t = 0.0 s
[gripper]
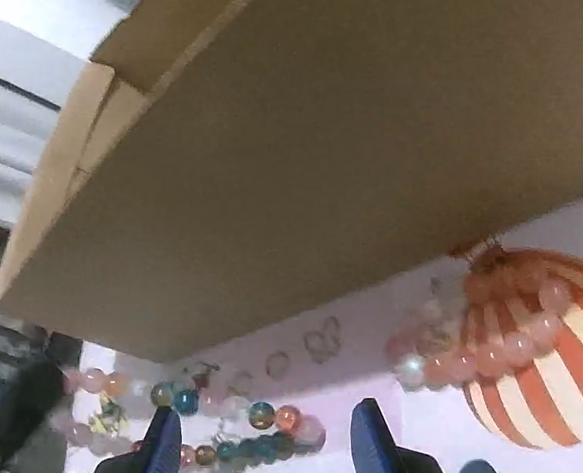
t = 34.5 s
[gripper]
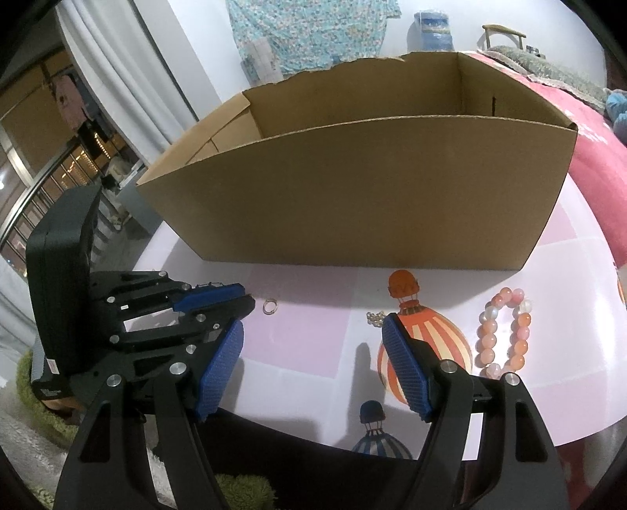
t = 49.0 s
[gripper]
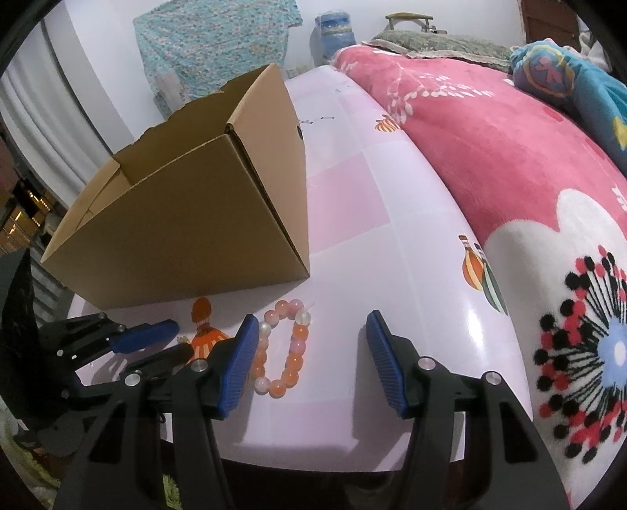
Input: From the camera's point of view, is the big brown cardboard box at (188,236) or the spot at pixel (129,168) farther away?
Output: spot at pixel (129,168)
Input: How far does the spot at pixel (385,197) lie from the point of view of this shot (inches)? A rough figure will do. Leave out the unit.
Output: 7
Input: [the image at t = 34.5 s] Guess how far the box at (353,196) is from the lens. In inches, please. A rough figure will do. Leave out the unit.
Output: 5
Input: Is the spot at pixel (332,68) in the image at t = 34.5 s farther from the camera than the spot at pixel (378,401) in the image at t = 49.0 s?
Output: Yes
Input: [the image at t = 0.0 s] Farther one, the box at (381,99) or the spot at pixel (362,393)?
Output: spot at pixel (362,393)
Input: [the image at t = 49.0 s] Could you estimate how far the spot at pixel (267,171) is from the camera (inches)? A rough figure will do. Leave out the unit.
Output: 4
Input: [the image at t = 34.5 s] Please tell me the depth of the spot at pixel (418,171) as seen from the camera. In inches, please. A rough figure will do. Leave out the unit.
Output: 4
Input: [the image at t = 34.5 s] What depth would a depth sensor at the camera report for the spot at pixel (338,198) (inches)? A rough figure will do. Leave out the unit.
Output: 5
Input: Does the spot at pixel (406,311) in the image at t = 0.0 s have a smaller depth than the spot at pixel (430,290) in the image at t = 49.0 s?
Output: No
